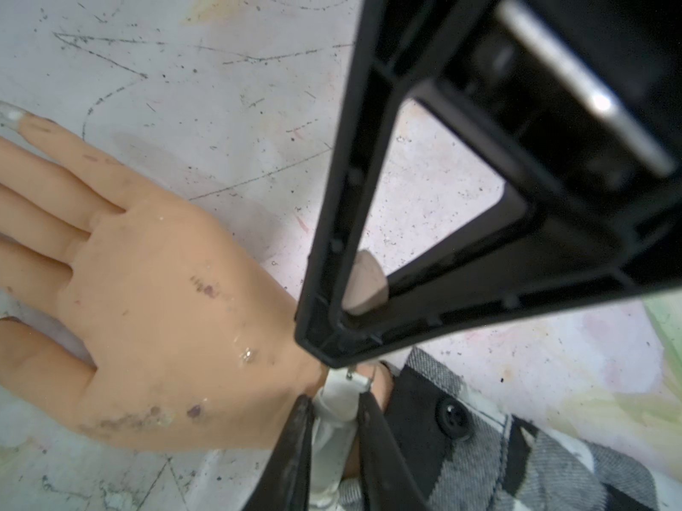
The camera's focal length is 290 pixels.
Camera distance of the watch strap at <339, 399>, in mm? 93 millimeters.
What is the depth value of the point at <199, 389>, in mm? 94 millimeters.
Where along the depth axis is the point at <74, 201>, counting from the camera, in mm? 106 millimeters.
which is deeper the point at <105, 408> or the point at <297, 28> The point at <297, 28>.
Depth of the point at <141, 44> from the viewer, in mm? 158 millimeters.
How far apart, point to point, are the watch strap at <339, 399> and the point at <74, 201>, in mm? 119 millimeters.
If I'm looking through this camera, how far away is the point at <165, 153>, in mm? 148 millimeters.
